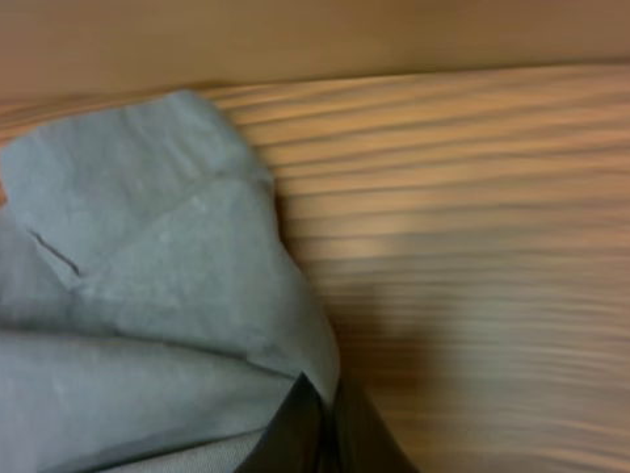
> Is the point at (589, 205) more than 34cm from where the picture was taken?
no
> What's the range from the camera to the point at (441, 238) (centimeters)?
14.7
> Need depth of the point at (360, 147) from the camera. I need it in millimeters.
162
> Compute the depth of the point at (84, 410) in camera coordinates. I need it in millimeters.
155
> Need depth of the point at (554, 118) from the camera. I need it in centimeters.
14.9
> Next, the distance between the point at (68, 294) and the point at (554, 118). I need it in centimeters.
19.5
